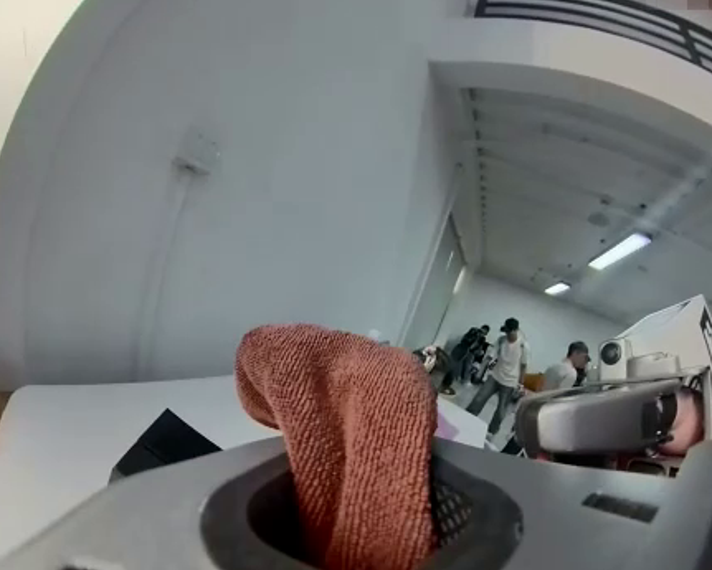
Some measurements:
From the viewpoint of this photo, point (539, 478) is 50 mm away.
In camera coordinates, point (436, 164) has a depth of 1585 mm.
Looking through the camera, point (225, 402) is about 453 mm away.
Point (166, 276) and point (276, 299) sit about 358 mm from each other.
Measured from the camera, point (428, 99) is 1207 mm away.
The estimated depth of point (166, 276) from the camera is 476 mm.
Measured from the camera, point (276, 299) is 786 mm away.
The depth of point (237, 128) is 506 mm.
